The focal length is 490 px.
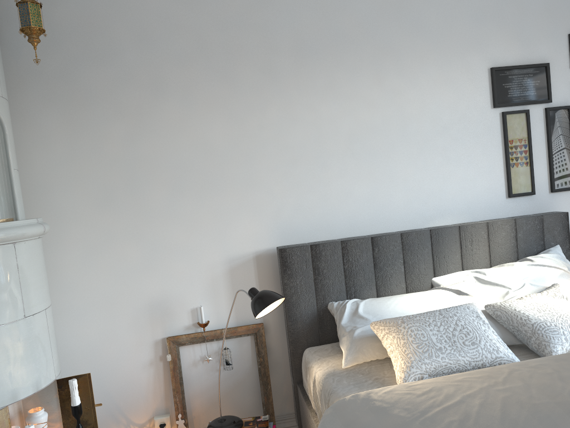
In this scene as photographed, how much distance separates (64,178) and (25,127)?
316 millimetres

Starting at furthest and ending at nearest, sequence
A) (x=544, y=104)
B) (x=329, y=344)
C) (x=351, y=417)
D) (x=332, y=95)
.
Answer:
(x=544, y=104), (x=332, y=95), (x=329, y=344), (x=351, y=417)

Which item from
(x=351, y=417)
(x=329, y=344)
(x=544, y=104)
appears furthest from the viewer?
(x=544, y=104)

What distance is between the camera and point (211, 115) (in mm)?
2651

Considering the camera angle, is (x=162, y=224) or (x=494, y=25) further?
(x=494, y=25)

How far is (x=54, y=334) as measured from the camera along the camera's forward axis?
2249 mm

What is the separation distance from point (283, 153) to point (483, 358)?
1.43m

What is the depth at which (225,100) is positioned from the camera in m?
2.66

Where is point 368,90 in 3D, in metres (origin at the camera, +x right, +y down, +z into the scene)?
(0.47, -0.75, 2.77)

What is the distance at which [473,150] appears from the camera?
9.45 ft

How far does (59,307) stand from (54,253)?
29 centimetres

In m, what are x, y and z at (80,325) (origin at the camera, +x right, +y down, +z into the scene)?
(-1.08, 0.54, 2.61)

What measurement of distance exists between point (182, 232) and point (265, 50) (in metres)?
1.08

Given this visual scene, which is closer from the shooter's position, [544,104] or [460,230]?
[460,230]

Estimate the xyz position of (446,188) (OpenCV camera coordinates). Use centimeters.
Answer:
(94, -20, 287)

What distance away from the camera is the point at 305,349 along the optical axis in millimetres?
2567

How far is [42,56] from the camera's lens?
98.9 inches

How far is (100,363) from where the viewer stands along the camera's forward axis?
2.64 m

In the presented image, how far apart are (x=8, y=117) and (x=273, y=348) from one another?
5.72ft

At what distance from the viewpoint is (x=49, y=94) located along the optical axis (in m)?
2.53

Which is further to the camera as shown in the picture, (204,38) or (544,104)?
(544,104)

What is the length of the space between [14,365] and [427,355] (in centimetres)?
165

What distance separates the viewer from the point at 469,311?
7.14 feet
